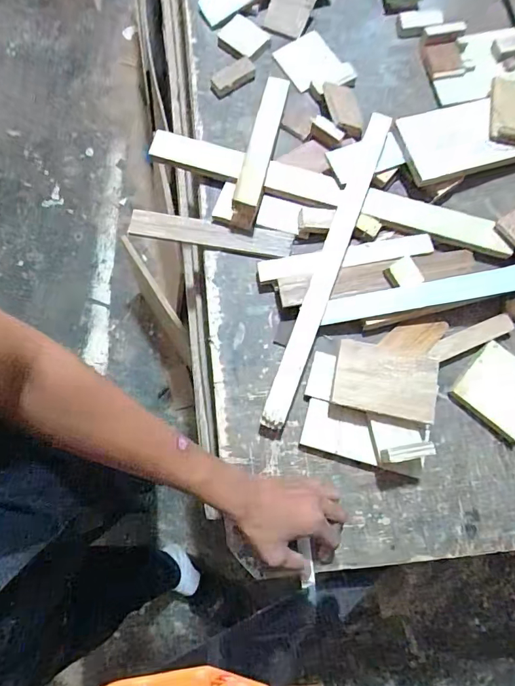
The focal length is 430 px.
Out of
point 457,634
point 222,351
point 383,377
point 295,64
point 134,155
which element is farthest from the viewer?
point 134,155

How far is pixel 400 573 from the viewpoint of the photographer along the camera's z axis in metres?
1.33

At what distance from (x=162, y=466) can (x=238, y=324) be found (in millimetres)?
241

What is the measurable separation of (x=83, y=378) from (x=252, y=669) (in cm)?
128.3

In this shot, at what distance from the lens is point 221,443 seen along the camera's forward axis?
22.03 inches

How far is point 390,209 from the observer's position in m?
0.60

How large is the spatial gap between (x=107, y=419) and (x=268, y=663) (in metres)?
1.24

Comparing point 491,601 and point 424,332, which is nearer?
point 424,332

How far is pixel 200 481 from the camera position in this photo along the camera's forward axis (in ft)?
1.39

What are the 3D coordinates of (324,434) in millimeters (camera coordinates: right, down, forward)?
(85, 116, 546)

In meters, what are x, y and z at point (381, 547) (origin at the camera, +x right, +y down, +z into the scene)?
(0.153, 0.252, 0.531)

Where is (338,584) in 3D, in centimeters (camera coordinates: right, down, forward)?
(25.1, 75.0, 134.2)

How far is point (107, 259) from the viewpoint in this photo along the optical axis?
1515 millimetres

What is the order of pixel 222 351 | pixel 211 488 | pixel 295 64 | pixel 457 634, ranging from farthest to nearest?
1. pixel 457 634
2. pixel 295 64
3. pixel 222 351
4. pixel 211 488

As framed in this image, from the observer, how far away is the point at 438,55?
2.180 feet

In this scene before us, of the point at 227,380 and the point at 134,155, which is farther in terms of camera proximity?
the point at 134,155

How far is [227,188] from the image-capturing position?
2.004ft

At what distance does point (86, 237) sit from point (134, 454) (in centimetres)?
134.3

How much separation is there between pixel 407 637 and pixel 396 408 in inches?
45.00

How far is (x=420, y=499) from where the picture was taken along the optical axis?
21.48 inches

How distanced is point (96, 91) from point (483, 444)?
1884mm

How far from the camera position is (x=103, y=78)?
1.73 m
